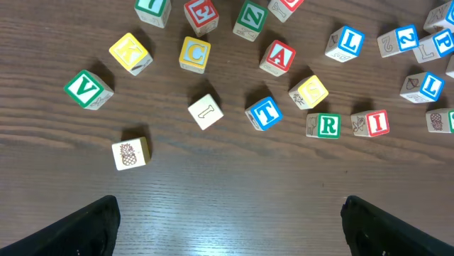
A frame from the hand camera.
With pixel x growing to the right, is the red-lettered cube at <278, 57>'s x-coordinate smaller or larger than the gripper's in the camera image?
Larger
If a sheet slid horizontally across the camera's lens and covered the pineapple block at <131, 153> before the red-lettered cube at <278, 57>, which side did it come in from, right or left?
Left
Taking image rows numbered from the bottom, is the row of the red-lettered cube at <278, 57> minus the row of the pineapple block at <131, 153> negative or positive?
Positive
